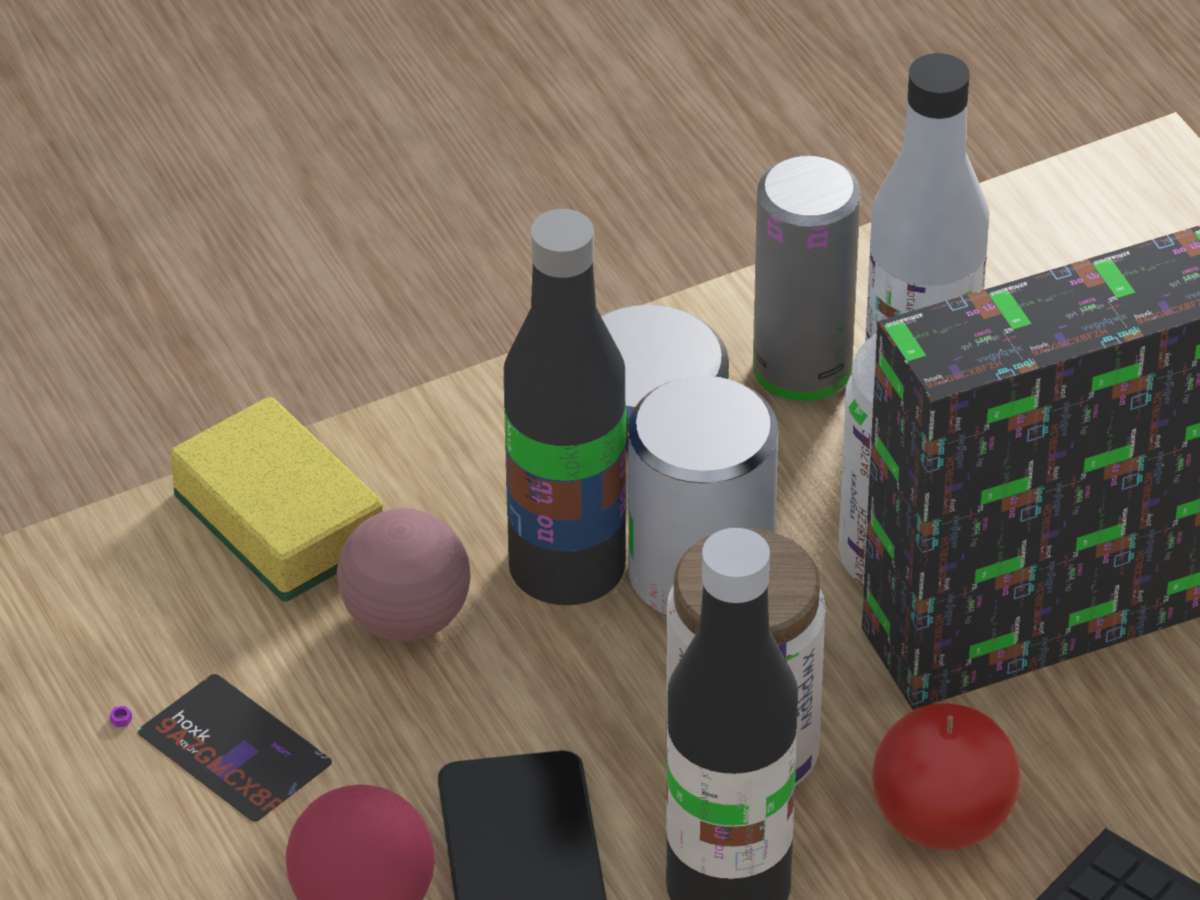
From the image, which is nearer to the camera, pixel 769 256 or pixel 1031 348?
pixel 1031 348

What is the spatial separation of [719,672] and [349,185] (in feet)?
5.999

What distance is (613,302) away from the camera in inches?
149.64

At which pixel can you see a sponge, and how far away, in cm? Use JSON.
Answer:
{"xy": [272, 496], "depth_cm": 238.9}

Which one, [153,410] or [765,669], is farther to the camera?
[153,410]

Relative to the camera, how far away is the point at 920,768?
7.302 ft

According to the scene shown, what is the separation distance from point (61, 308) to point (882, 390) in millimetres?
1666

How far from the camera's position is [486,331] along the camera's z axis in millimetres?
3778

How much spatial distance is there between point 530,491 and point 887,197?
0.235m

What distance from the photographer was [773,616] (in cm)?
220.7

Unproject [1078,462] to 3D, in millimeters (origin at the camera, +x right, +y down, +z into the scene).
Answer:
(229, 6, 2249)

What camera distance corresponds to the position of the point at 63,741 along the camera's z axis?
91.29 inches

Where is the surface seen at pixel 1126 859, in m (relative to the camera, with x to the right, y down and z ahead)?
(0.251, 0.195, 2.240)

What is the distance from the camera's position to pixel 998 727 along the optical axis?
2250 mm

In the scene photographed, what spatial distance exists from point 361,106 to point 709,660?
190.7 cm

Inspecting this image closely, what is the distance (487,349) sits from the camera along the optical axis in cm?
376.3

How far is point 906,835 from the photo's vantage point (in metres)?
2.247

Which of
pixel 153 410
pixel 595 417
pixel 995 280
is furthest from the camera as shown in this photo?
pixel 153 410
